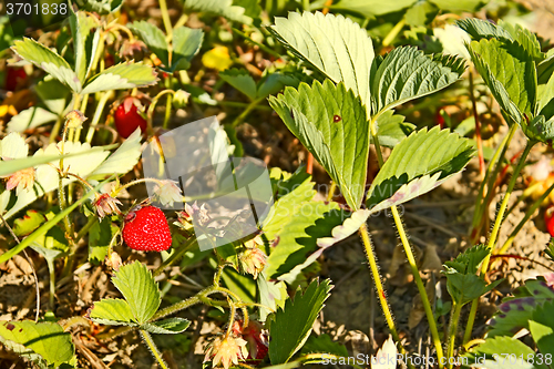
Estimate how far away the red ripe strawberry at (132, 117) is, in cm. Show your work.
Endpoints: (128, 96), (143, 133)
Physical size: about 2.0 cm
Size in the image = sqrt((143 - 128)^2 + (133 - 96)^2) = 40 px
Focal length: about 1280 px
Depth = focal length * physical size / size in the image = 1280 * 2.0 / 40 = 64.0 cm
